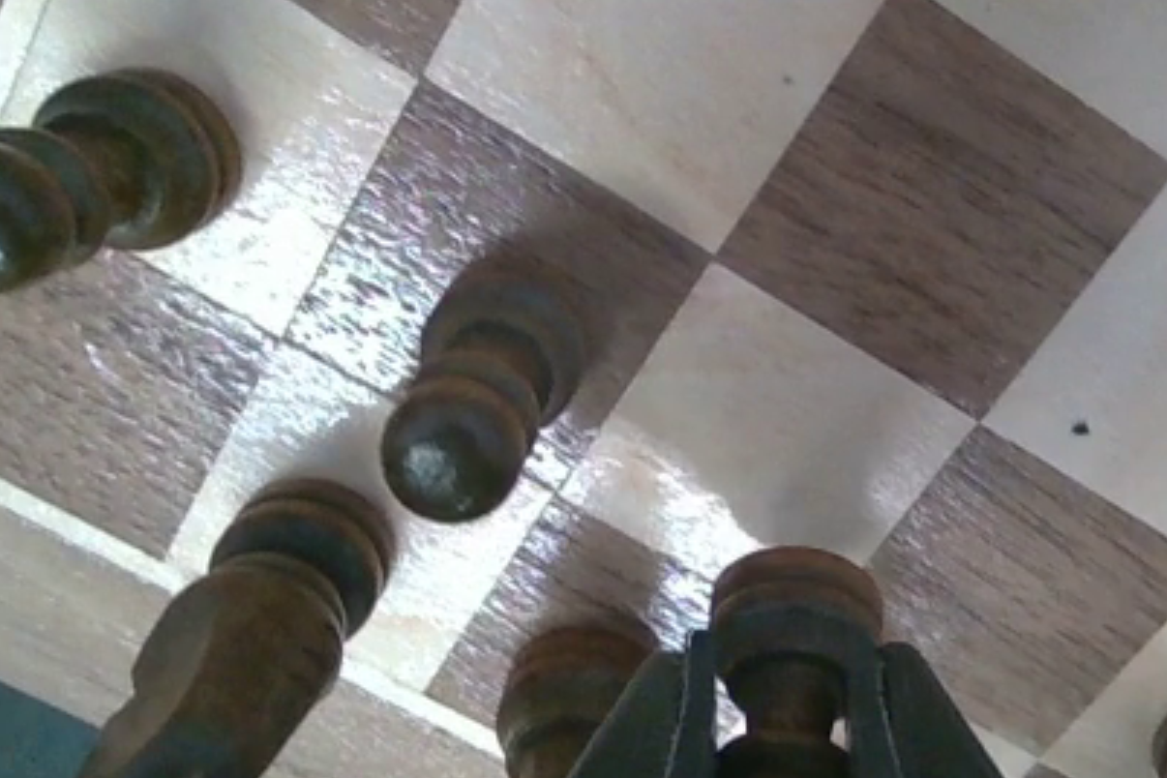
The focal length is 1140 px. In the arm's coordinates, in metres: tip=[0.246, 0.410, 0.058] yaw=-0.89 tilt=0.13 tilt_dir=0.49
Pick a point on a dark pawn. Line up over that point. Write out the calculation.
Dark pawn: pixel (129, 158)
Going straight down, the gripper lands at: (778, 703)
Gap right in the picture ≈ -0.052 m
Gap up in the picture ≈ 0.045 m
Picture right, in the arm's axes = (cos(yaw), sin(yaw)) = (cos(-0.89), sin(-0.89)) = (0.629, -0.777)
Picture up, in the arm's axes = (-sin(yaw), cos(yaw)) = (0.777, 0.629)
Move = gap right × picture right + gap up × picture up = -0.052 × (0.629, -0.777) + 0.045 × (0.777, 0.629) = (0.002, 0.069) m
New position = tip + move = (0.246, 0.410) + (0.002, 0.069) = (0.248, 0.479) m
Length of the move = √(0.002² + 0.069²) = 0.069 m
Lined up before moving (within 0.02 m)? 0.069 ≥ 0.02, so no
